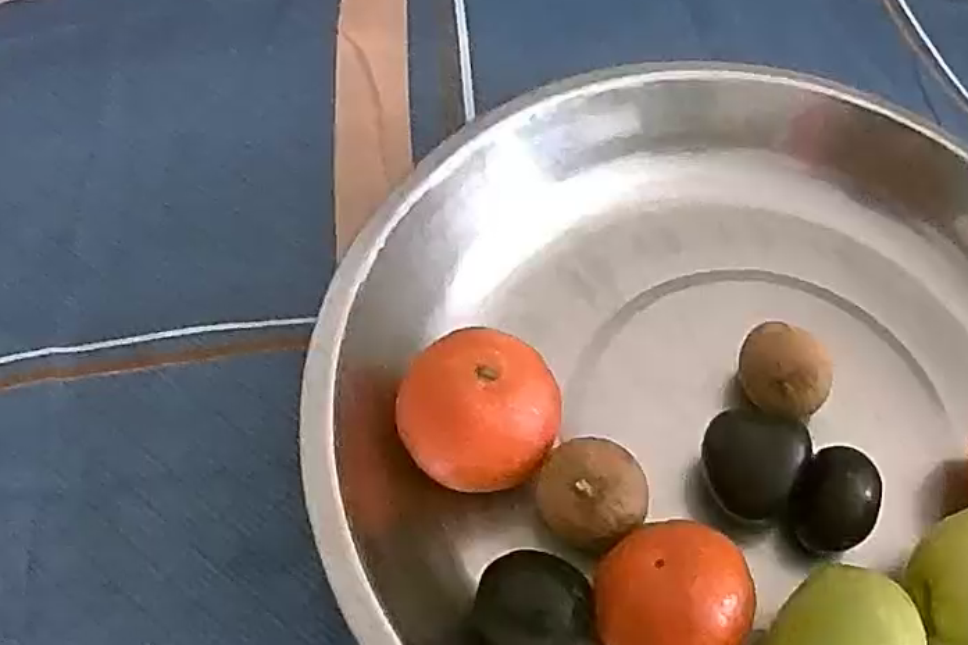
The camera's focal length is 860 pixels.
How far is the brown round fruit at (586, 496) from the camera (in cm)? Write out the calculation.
Real size ≈ 2.6 cm
Opposite edges: (552, 532), (629, 454)
Size in the image = √((629 − 552)² + (532 − 454)²) = 110 px
Distance = focal length × real size / size in the image = 860 × 2.6 / 110 = 20.3 cm
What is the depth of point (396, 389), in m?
0.223
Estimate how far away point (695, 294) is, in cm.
25.7
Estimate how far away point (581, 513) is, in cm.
20.1
